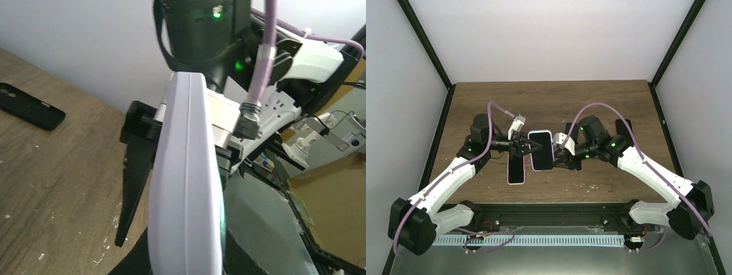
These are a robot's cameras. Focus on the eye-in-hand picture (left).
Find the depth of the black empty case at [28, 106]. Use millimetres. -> 498
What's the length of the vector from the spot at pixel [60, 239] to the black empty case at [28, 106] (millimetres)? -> 322
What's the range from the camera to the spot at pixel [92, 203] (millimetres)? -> 414
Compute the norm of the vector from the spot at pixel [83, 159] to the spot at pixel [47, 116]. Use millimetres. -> 140
